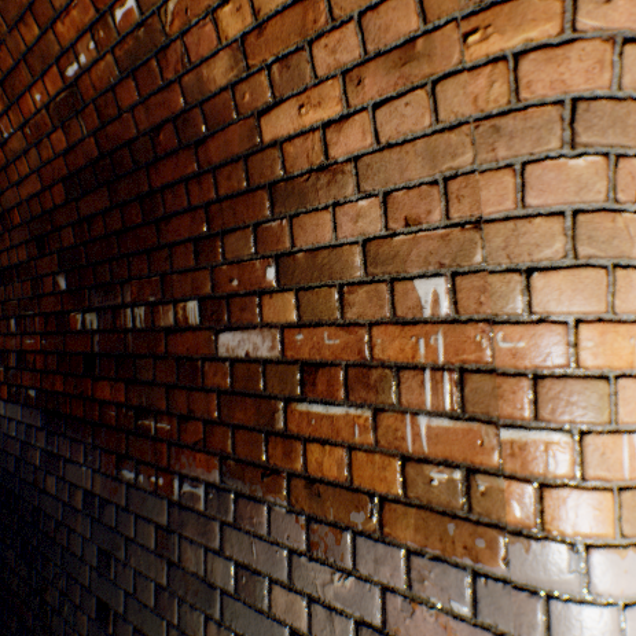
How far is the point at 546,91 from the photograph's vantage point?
713 millimetres

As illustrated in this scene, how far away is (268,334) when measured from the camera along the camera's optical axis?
1.18 m

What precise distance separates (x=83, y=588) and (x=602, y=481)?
6.55 feet

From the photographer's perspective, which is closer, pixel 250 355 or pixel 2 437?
pixel 250 355

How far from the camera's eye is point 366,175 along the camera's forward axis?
940mm

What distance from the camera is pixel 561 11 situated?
26.9 inches

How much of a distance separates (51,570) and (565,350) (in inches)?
93.0

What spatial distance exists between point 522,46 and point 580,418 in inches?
25.2

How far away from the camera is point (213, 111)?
3.92 feet

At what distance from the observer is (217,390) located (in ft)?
4.35

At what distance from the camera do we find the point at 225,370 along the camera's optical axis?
130 cm

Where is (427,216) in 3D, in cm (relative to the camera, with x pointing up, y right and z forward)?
(21, 22, 86)

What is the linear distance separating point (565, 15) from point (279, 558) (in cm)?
131

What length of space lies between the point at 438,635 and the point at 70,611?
5.74 feet

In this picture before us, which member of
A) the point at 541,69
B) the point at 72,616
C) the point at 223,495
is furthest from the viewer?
the point at 72,616

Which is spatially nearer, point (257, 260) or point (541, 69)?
point (541, 69)

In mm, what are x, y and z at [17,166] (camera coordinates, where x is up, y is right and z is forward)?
(724, -1426, 2062)

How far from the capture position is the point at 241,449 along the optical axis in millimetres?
1266

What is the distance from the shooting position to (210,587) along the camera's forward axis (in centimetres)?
135

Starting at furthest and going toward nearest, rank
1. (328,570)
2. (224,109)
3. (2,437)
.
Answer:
(2,437)
(224,109)
(328,570)

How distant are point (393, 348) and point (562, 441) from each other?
345 mm

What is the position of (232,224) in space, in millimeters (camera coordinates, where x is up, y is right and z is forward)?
(269, -241, 1235)

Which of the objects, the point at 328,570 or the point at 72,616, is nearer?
the point at 328,570
